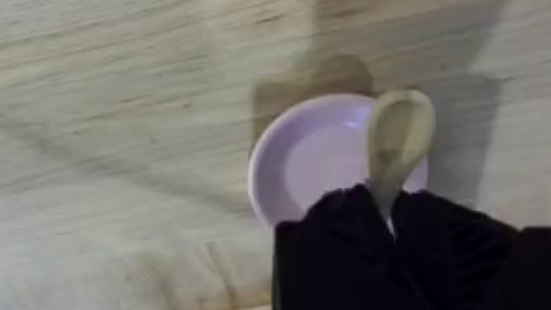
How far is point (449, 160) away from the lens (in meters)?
0.23

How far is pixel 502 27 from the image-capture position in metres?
0.21

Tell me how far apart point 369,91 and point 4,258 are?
19.1 centimetres

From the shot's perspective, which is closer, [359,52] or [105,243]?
[359,52]

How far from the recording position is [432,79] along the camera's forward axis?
0.22 m

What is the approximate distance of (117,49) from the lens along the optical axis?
20.5cm

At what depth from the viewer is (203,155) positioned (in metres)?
0.23

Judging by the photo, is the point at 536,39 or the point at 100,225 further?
the point at 100,225

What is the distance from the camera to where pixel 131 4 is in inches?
7.80

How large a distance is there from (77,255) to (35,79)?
9.0 cm

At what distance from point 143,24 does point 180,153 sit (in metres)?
0.06

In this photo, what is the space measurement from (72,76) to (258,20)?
0.08 metres

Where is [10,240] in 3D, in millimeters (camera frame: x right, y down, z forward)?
(-127, 41, 242)

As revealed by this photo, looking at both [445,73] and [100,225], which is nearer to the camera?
[445,73]

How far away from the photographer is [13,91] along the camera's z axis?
0.21 m

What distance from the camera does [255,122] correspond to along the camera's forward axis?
0.22 metres

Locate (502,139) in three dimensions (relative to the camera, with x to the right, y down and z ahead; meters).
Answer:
(0.102, -0.007, 0.232)

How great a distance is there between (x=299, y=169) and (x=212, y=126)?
0.04 meters

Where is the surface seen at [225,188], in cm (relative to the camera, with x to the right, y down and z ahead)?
(-2.3, 1.6, 23.6)

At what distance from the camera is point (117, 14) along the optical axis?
0.20 metres

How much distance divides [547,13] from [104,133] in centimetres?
19.0
